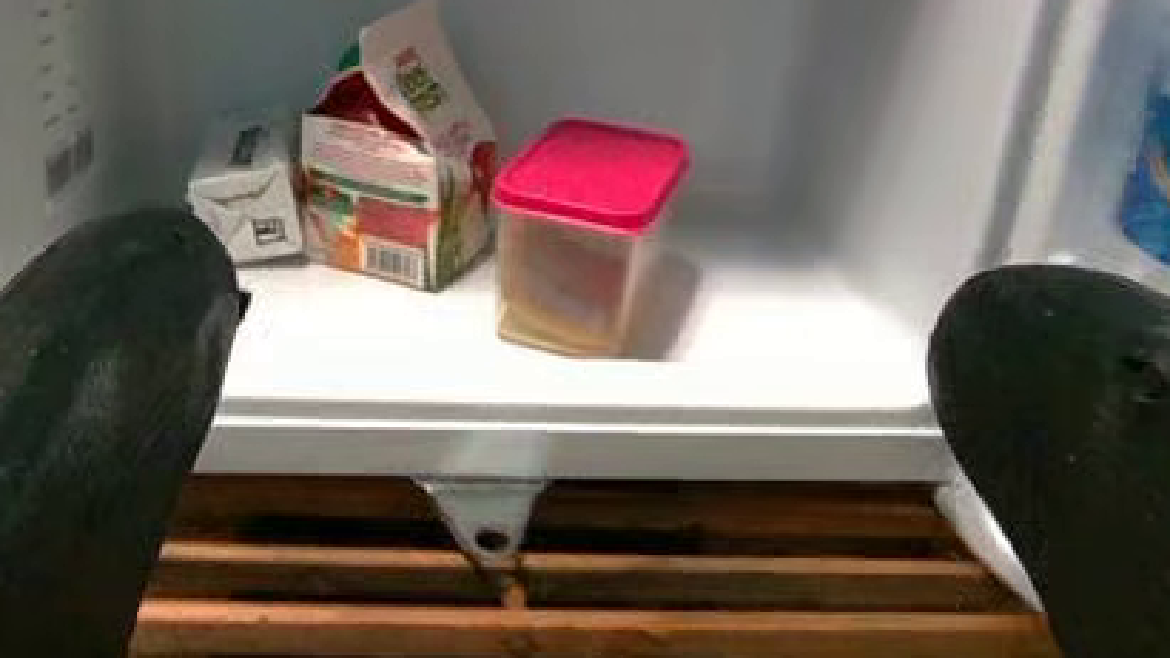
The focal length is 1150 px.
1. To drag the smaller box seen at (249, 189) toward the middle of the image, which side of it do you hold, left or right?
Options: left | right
right
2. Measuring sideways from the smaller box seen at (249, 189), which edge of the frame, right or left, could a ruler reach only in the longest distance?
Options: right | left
right
